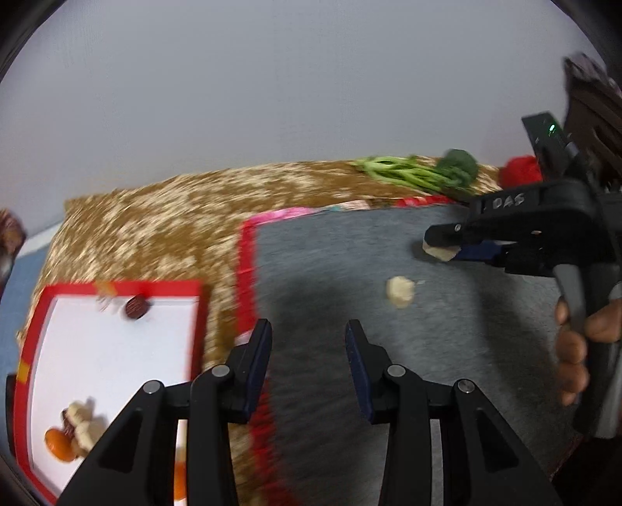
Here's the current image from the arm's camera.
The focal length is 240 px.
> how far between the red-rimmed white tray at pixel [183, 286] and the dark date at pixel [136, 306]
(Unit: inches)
2.2 inches
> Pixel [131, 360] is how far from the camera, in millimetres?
153 millimetres
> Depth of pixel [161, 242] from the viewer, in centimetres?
23.6 centimetres
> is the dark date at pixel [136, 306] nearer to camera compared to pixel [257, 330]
no
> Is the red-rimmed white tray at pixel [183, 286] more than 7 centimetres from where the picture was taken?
yes
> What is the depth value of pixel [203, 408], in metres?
0.060 metres
